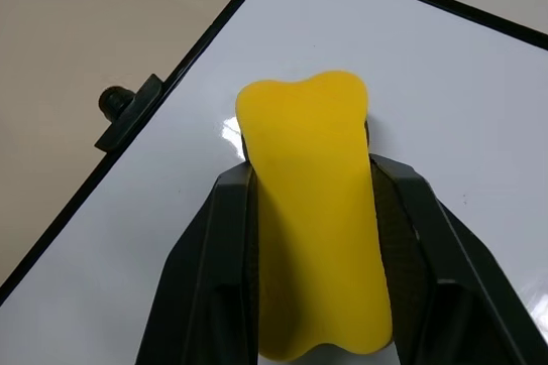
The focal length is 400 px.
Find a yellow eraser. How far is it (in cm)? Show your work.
Position in the image: (323, 288)
Endpoints: (300, 81), (326, 342)
Apparent span = √((326 − 300)² + (342 − 81)²) = 262 px
Physical span ≈ 6.3 cm
Depth = focal length × physical span ÷ apparent span = 400 × 6.3 ÷ 262 = 9.6 cm
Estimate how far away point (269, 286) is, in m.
0.09
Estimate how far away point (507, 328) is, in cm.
5.6
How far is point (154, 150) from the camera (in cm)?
12.7
